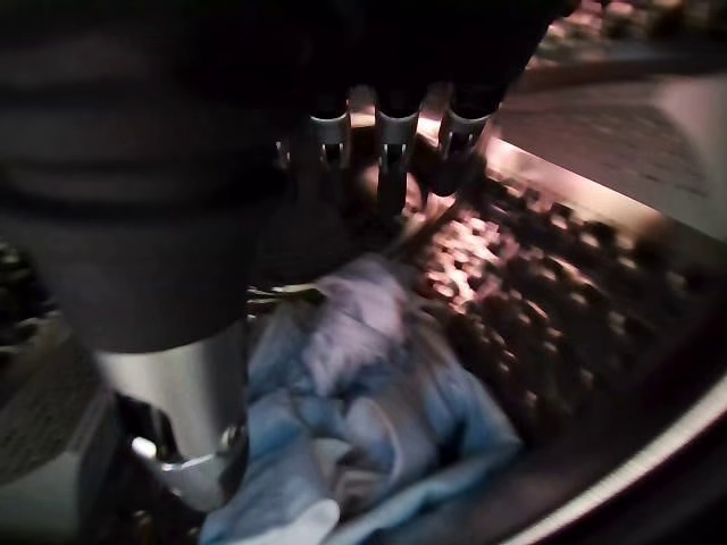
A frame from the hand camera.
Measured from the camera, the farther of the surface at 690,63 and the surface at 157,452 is the surface at 690,63.
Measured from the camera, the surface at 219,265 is 6 cm away.
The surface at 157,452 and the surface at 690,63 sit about 26 cm from each other.
